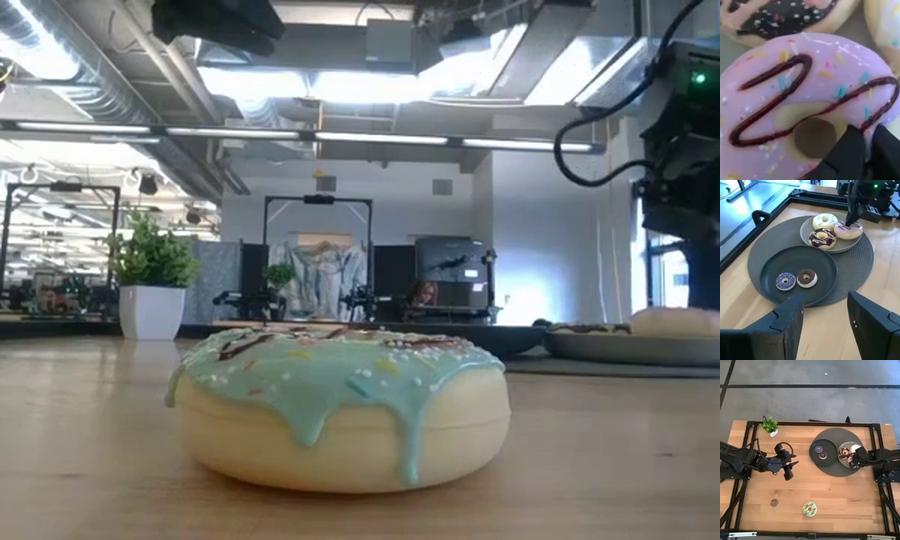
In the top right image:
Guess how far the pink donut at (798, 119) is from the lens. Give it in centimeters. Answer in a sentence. In camera coordinates, the pink donut at (798, 119) has a depth of 10.1cm.
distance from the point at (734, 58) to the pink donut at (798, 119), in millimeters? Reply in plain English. Straight-line distance, the point at (734, 58) to the pink donut at (798, 119): 60mm.
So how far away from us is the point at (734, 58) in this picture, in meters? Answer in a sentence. The distance between the lens and the point at (734, 58) is 0.144m.
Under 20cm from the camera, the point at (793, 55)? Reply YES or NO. YES
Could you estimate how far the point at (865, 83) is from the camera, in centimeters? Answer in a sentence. The depth of the point at (865, 83) is 9.9cm.
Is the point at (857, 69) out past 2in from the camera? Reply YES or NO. YES
